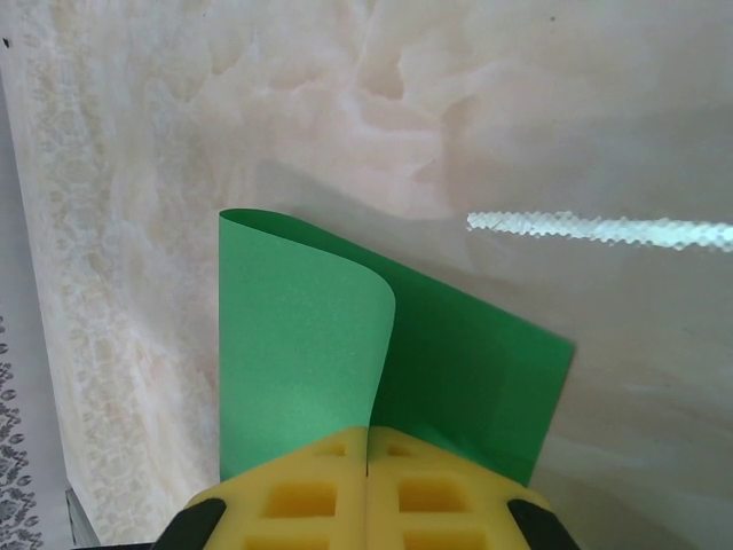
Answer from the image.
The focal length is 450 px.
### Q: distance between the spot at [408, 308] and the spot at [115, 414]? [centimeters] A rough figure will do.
Around 31 cm

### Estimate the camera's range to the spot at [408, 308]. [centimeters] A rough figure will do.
Around 10 cm

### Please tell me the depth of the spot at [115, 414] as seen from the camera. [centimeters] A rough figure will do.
Around 33 cm

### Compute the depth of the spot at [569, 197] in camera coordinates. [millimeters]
Around 73 mm

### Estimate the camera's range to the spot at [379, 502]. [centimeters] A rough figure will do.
Around 6 cm

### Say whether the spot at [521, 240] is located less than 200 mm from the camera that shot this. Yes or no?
Yes

